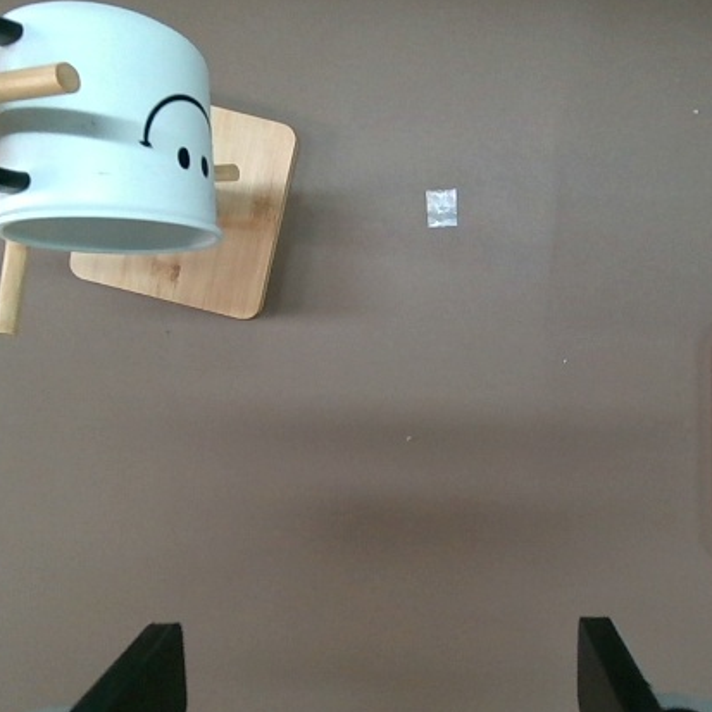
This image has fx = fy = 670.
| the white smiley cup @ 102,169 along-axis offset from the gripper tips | 10.8 centimeters. |
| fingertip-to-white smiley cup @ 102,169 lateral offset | Left: 11.8 centimeters. |
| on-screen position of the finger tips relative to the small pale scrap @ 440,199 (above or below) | Below. |
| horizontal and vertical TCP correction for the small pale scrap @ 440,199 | Right: 2.0 centimeters / up: 17.8 centimeters. |
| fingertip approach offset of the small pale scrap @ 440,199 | 39.6 centimeters. |
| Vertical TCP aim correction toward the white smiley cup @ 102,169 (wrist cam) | Up. |
